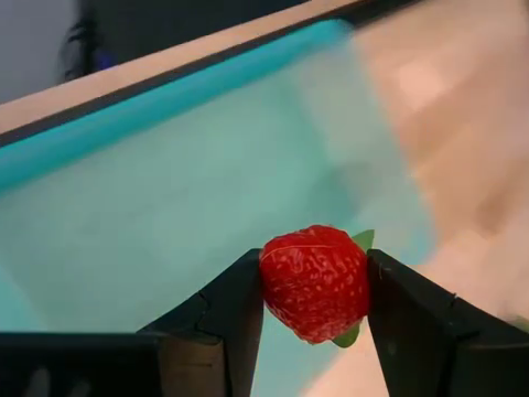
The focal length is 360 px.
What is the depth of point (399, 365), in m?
0.078
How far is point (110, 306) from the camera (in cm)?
21.7
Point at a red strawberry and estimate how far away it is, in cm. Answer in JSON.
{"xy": [312, 259], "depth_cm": 9.2}
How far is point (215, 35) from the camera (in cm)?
25.5
